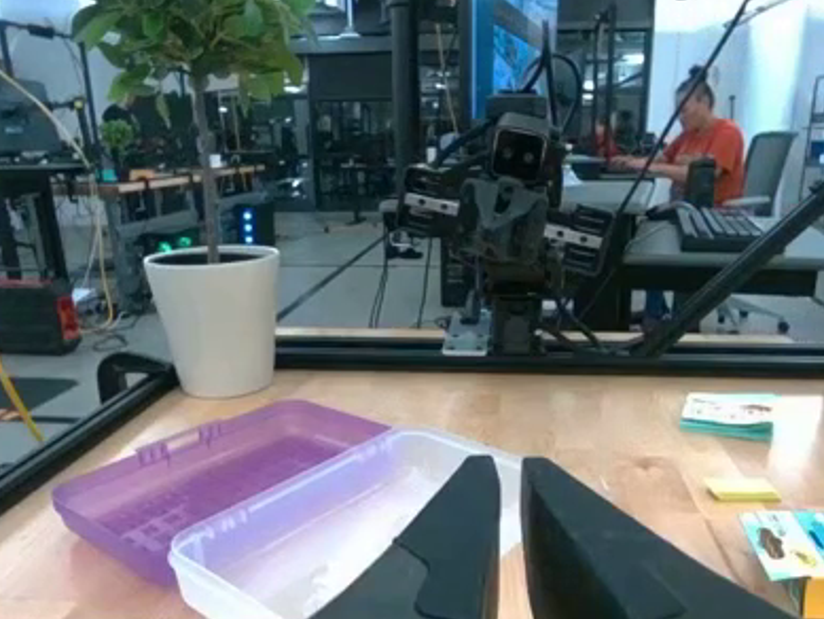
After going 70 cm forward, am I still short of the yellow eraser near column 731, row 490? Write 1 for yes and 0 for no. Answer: 0
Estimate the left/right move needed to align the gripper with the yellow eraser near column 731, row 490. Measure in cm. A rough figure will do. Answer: 20 to the right
